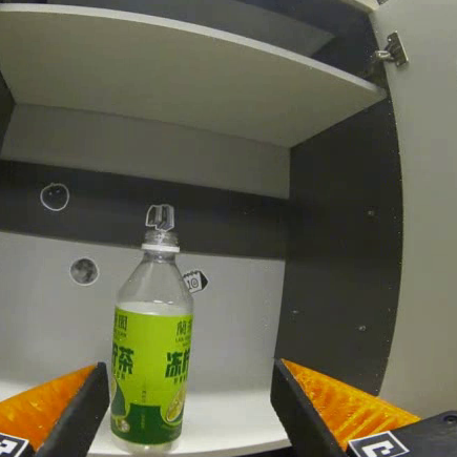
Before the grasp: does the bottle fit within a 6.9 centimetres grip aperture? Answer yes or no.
yes

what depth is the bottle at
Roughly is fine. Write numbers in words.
twenty-one centimetres

